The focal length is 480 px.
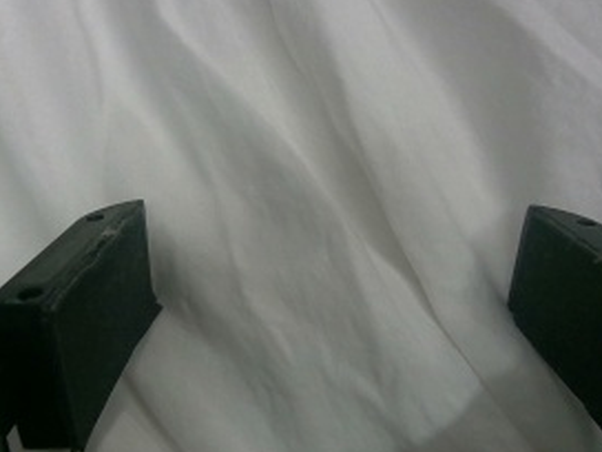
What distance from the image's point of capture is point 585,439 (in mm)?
89

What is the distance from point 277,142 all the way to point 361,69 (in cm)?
3.4

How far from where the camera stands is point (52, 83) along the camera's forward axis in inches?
5.27

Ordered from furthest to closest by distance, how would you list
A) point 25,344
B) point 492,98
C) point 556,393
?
point 492,98
point 556,393
point 25,344

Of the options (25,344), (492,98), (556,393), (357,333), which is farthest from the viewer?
(492,98)

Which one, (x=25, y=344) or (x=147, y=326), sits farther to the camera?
(x=147, y=326)

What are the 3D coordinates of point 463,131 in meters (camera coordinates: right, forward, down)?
(0.045, 0.134, -0.026)

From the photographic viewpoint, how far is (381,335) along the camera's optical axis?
0.369 ft

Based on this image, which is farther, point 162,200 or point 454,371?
point 162,200

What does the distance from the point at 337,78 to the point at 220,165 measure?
4.1 centimetres

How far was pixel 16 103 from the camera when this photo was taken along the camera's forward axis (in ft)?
0.426

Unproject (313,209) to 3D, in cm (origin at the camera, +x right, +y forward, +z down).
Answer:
(0.3, 12.1, -0.4)

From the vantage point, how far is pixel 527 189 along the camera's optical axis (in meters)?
0.125

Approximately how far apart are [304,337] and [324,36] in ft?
0.277

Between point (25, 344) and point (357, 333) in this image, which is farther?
point (357, 333)

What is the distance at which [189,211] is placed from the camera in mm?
122

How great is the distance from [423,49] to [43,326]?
126mm

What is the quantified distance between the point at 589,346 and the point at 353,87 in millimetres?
85

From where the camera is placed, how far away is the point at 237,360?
0.113 meters

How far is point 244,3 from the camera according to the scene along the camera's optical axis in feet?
0.480

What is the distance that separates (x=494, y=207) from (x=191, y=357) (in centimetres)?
8.1

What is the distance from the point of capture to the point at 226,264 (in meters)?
0.118

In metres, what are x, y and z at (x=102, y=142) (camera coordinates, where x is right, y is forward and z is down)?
(-0.054, 0.129, -0.023)
